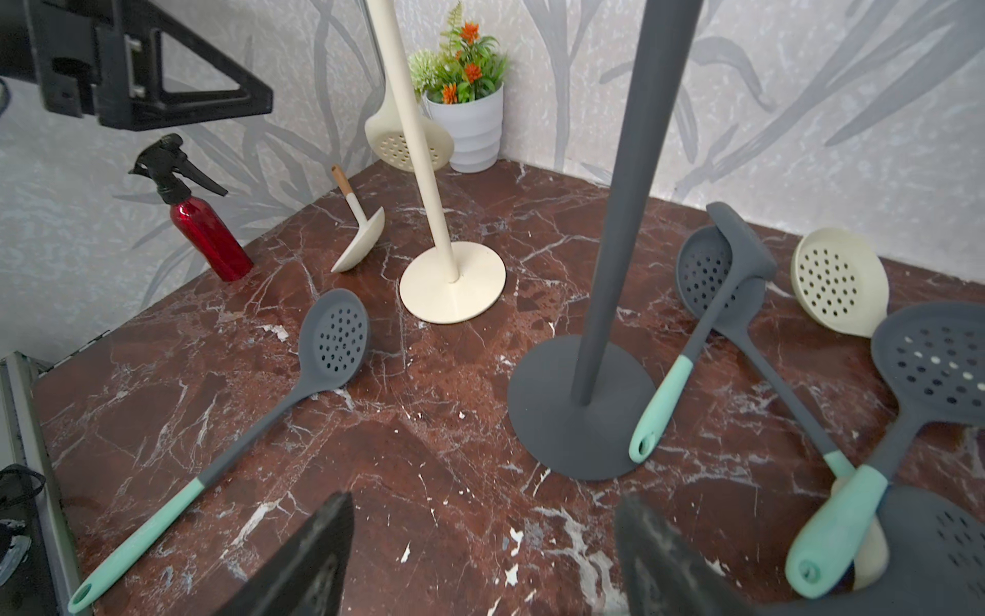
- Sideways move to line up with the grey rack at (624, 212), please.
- 7.2 centimeters right
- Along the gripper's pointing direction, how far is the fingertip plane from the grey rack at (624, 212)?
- 11.8 centimeters
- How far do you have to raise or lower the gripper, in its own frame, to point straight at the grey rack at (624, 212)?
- 5.0 centimeters up
